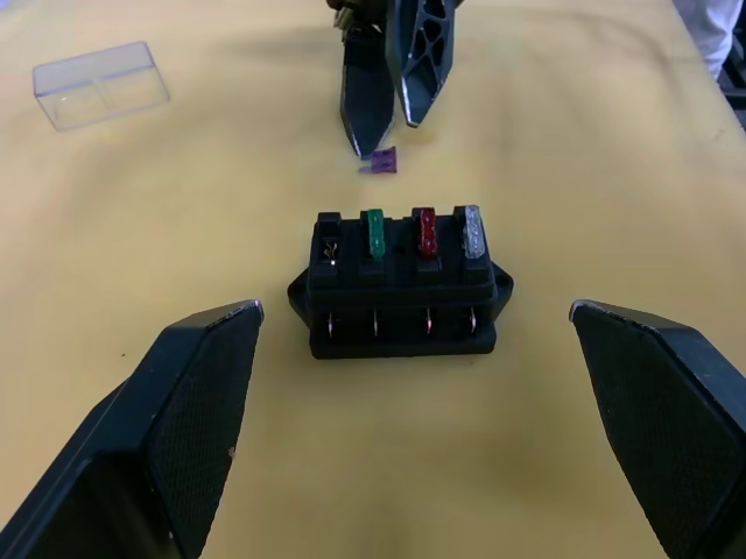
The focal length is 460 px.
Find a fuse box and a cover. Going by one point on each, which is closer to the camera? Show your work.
Fuse box: pixel (402, 284), depth: about 14.4 cm
Cover: pixel (98, 86), depth: about 25.1 cm
Comparison: 14.4 < 25.1
Closer to the camera: fuse box
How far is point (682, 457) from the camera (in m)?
0.066
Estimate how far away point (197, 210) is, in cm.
20.8
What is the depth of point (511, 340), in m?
0.161
